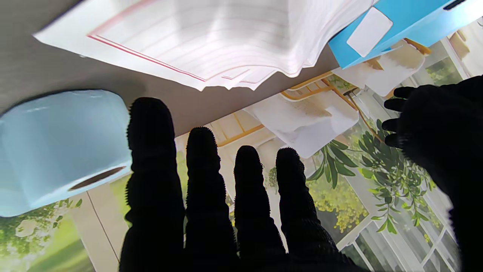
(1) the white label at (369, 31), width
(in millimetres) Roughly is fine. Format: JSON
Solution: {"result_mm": 42}
